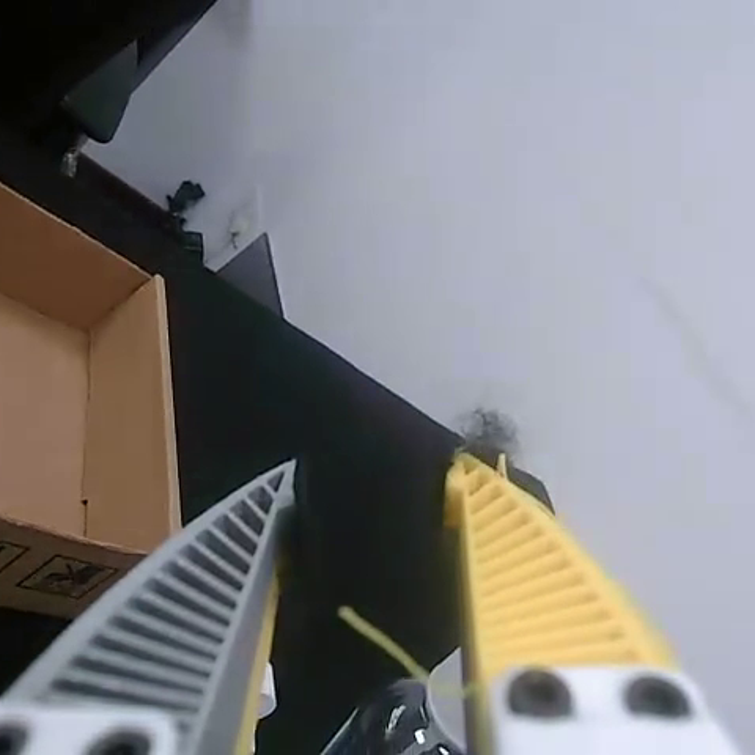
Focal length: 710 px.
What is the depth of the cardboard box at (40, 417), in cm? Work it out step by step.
Real size: about 16.0 cm
Edge pixels: (40, 209), (40, 611)
Size in the image = 611 - 209 = 402 px
Distance = focal length * real size / size in the image = 710 * 16.0 / 402 = 28.3 cm
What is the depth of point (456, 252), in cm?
99.4
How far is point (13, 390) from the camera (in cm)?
30.5
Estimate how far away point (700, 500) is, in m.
0.689
